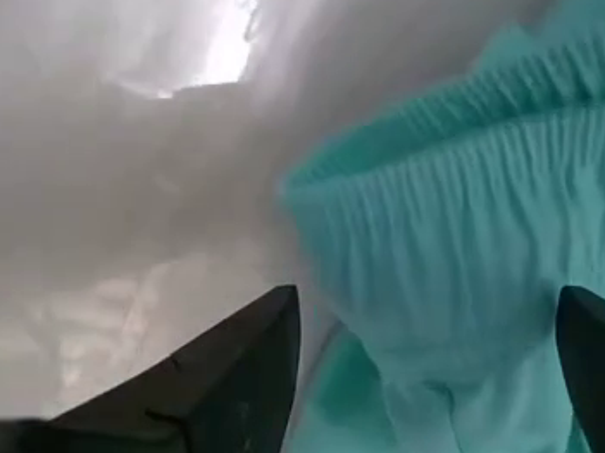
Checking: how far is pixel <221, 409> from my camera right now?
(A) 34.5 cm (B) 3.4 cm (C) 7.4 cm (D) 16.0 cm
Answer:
C
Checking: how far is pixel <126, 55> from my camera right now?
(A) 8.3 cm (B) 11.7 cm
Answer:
B
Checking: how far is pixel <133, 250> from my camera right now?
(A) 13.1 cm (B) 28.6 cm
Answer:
A
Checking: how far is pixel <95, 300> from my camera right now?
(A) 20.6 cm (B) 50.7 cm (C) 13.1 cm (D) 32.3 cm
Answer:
C
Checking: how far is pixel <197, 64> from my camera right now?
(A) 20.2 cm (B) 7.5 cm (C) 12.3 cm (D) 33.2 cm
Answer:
C
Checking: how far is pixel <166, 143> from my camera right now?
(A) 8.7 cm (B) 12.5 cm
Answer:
B
